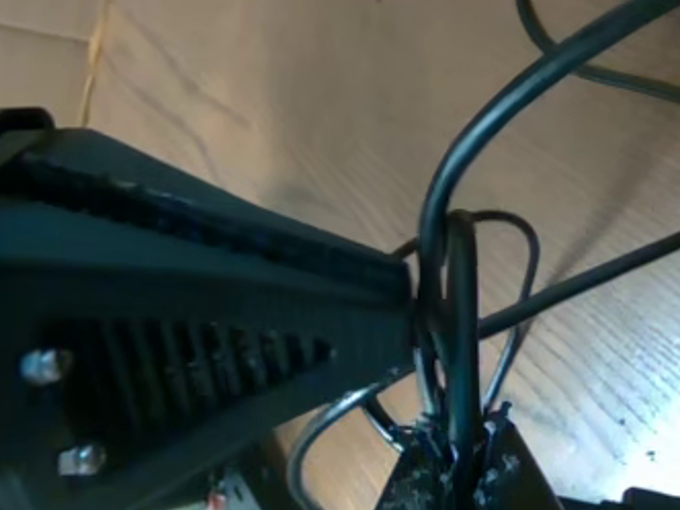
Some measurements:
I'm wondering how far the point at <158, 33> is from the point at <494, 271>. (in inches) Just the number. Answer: 20.9
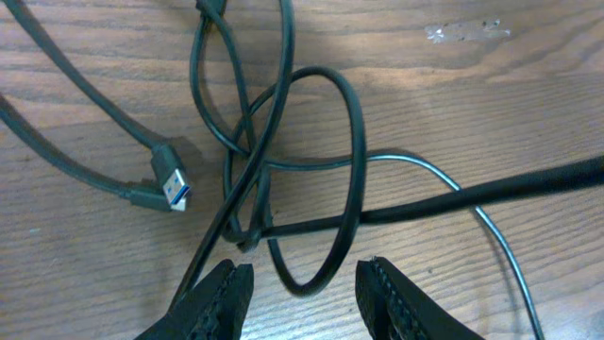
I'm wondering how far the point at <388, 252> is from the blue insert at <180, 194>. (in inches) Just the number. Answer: 4.9
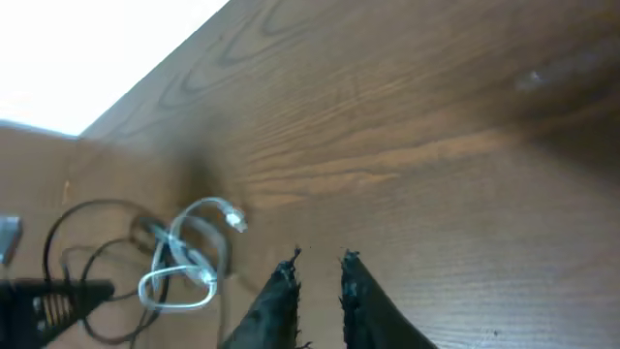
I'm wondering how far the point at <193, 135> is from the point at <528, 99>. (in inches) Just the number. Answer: 17.1
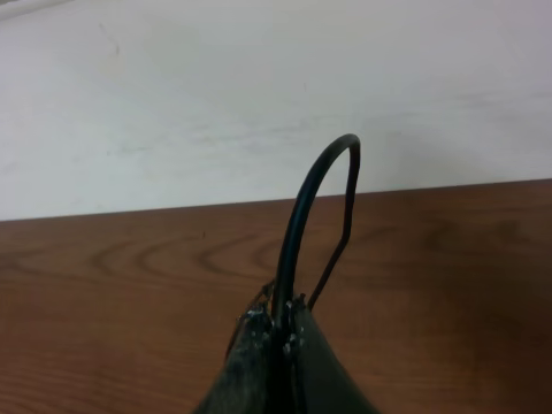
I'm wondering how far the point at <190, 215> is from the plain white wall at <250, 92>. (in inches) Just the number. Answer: 10.5
